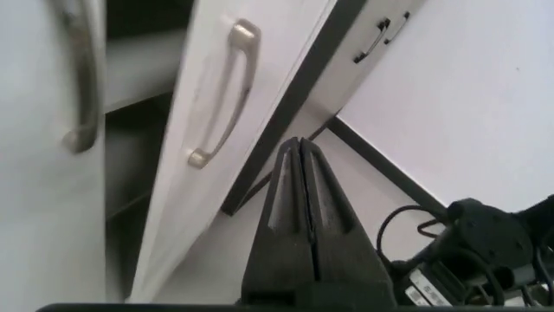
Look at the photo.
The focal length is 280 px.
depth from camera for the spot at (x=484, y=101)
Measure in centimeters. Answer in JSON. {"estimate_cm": 87.3}
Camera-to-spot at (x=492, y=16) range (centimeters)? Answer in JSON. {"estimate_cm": 76.7}
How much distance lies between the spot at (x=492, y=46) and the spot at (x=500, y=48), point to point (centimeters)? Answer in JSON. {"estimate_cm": 2.0}
